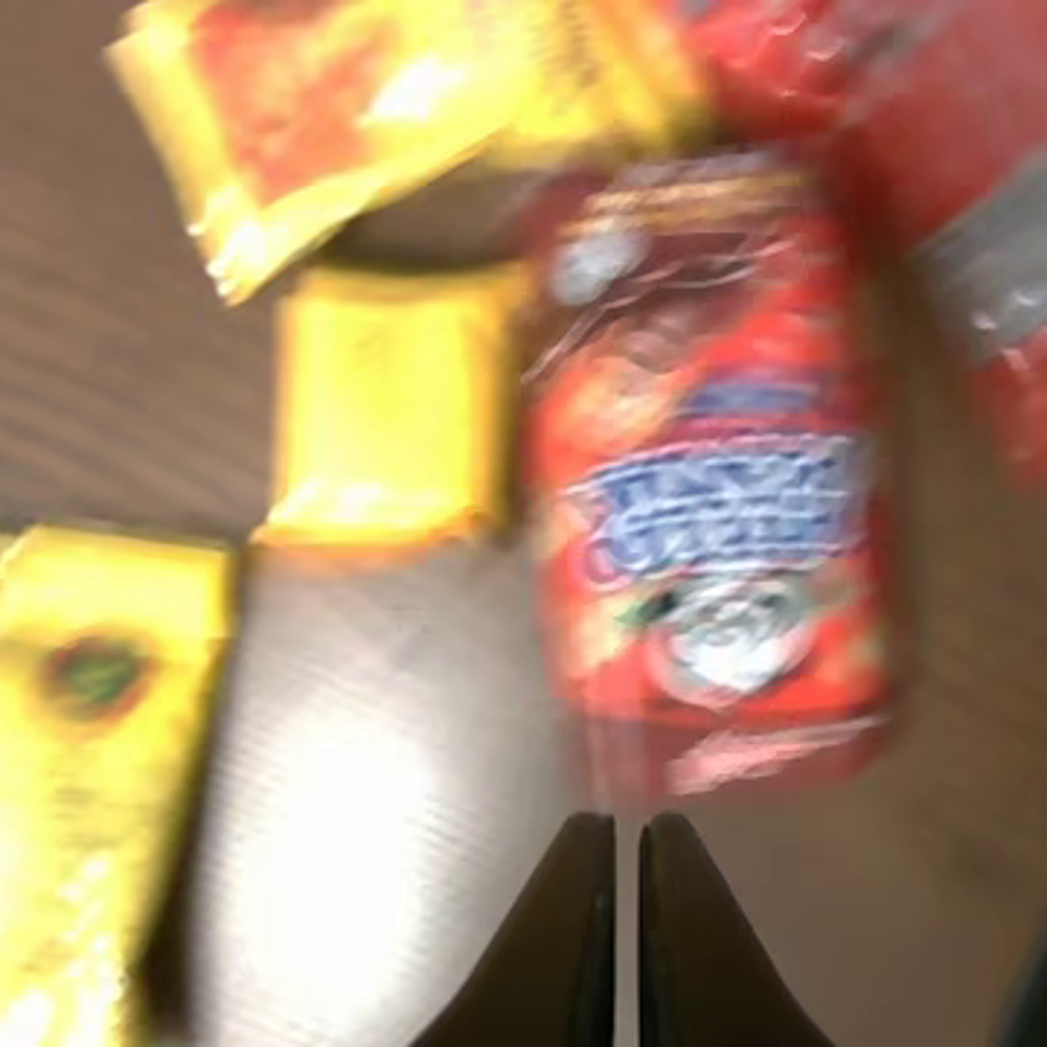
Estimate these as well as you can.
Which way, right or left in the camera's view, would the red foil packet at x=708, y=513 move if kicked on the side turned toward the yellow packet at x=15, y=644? Right.
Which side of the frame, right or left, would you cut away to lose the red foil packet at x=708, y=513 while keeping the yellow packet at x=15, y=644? Right.
